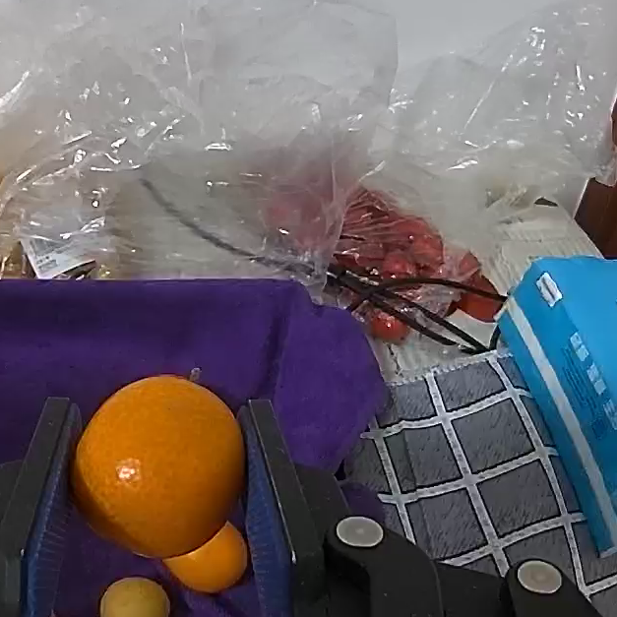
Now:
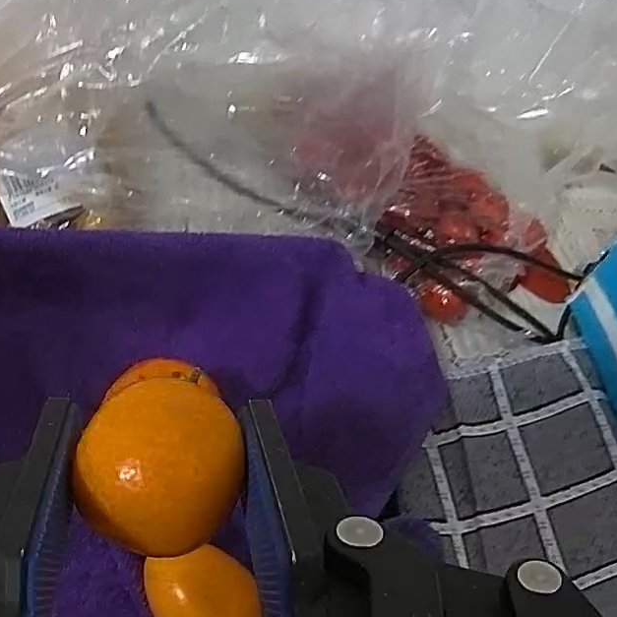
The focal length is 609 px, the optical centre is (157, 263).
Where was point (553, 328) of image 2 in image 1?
[485, 341]
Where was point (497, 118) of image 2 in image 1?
[432, 171]
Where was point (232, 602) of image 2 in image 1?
[225, 551]
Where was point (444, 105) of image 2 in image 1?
[387, 164]
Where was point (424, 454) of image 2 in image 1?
[371, 443]
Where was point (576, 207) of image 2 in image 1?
[515, 238]
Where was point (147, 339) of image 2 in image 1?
[150, 362]
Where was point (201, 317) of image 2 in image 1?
[192, 345]
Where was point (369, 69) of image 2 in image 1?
[312, 148]
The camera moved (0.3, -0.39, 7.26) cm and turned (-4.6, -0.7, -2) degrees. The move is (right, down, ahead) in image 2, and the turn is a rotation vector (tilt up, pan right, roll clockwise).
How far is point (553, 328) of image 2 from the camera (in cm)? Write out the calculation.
Same point in image 1: (485, 341)
Lens distortion: too large to triangulate
Estimated depth ≈ 26.0 cm
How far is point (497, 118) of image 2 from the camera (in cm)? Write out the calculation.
Same point in image 1: (432, 171)
Lens distortion: too large to triangulate
Estimated depth ≈ 29.6 cm
